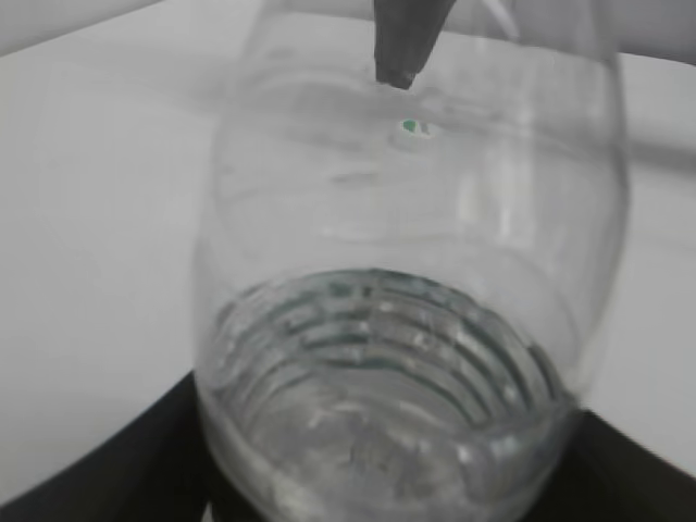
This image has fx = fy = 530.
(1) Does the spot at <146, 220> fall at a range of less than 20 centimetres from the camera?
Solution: no
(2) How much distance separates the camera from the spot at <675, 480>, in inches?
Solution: 2.9 inches
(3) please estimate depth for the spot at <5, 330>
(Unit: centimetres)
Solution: 21.0 centimetres
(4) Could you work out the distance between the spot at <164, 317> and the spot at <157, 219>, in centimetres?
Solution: 7.5 centimetres
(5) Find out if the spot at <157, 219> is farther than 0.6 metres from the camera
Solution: no
